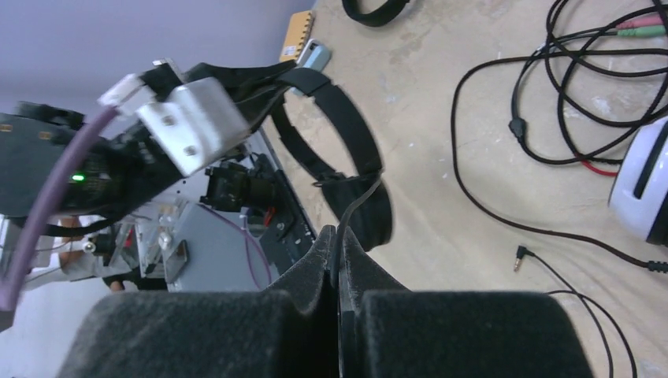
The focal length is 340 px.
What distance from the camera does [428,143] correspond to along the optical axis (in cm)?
46.1

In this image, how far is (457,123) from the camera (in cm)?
43.5

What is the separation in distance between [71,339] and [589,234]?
9.858 ft

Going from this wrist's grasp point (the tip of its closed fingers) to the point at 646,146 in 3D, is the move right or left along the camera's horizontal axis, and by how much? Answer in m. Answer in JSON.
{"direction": "right", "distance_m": 0.214}

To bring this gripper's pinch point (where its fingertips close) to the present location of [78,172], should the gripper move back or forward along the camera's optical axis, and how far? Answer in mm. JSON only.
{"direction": "forward", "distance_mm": 51}

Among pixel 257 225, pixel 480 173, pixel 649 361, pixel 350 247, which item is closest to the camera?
pixel 350 247

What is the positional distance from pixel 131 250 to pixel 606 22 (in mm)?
1906

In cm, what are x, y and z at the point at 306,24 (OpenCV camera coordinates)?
(-6.8, -34.3, 68.7)

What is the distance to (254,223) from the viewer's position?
0.720 m

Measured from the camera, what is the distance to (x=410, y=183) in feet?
1.557

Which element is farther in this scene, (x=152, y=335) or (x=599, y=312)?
(x=599, y=312)

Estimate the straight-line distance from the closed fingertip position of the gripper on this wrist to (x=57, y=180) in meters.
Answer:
0.154

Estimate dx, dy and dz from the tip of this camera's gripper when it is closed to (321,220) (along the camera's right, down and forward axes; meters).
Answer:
(-0.032, 0.029, 0.445)

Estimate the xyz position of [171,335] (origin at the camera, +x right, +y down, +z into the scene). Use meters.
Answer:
(-0.016, 0.013, 0.032)

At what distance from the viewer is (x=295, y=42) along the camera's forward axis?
2.333 ft

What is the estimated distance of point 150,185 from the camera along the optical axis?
0.879 ft

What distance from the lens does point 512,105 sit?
383 millimetres

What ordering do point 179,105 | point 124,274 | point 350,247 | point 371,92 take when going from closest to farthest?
1. point 350,247
2. point 179,105
3. point 371,92
4. point 124,274

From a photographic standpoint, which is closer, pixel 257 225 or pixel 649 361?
pixel 649 361

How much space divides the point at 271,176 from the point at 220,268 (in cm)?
27.7

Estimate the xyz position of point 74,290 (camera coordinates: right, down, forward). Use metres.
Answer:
(-1.928, 0.692, 2.448)

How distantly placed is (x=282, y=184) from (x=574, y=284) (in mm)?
502

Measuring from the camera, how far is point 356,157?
0.270 meters

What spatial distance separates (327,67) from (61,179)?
1.732 ft

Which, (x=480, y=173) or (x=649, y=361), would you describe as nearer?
(x=649, y=361)

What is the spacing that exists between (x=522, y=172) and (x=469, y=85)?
0.435ft

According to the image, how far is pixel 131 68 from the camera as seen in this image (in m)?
0.693
